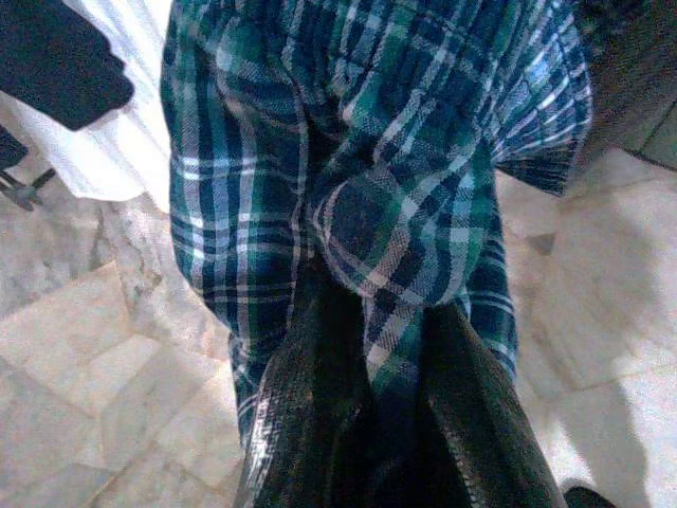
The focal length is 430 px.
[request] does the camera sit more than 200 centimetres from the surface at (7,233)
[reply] no
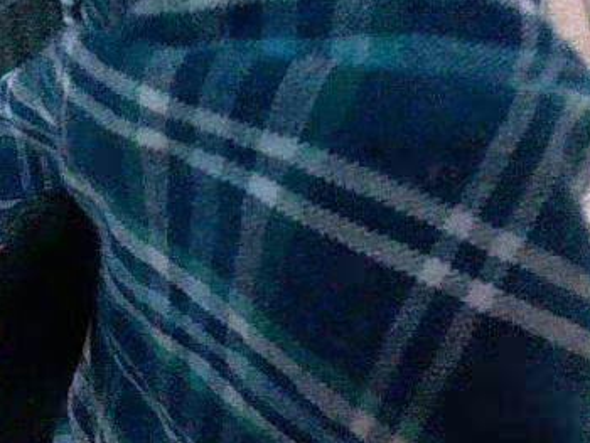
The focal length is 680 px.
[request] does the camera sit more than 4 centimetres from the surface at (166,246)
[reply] yes
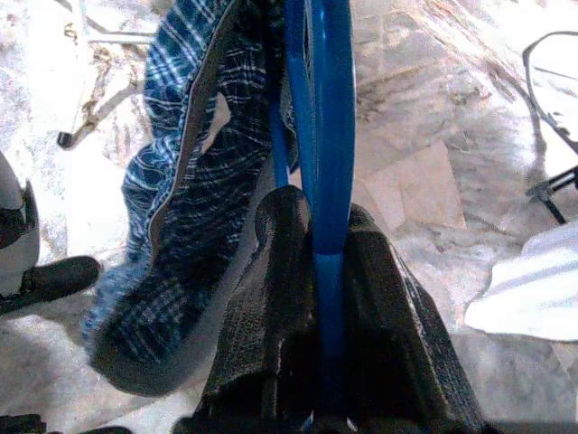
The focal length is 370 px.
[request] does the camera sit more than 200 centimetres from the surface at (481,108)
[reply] no
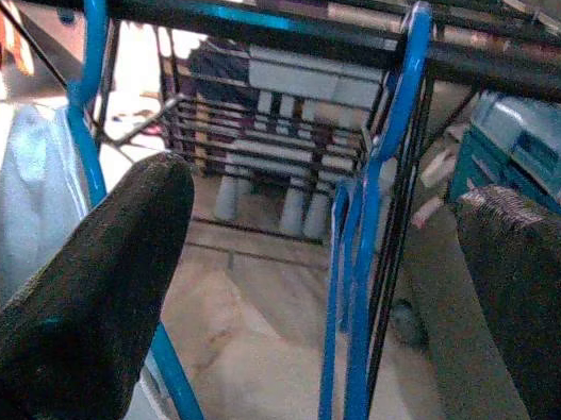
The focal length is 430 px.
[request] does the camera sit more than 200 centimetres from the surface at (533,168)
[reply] no
